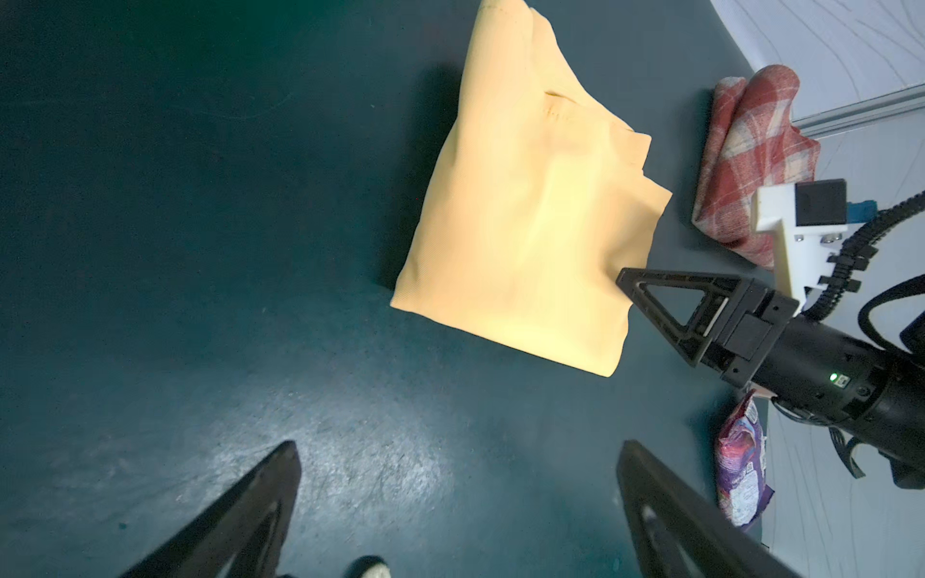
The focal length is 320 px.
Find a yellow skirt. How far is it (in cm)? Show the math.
Position in the image: (530, 225)
Edge pixels: (502, 344), (580, 84)
Size in the image = sqrt((580 - 502)^2 + (344 - 84)^2) = 271 px
Actual size: about 18.3 cm
Depth = focal length * actual size / size in the image = 320 * 18.3 / 271 = 21.6 cm
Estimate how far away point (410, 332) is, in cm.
20.9
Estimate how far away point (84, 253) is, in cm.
13.4
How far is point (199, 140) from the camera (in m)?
0.154
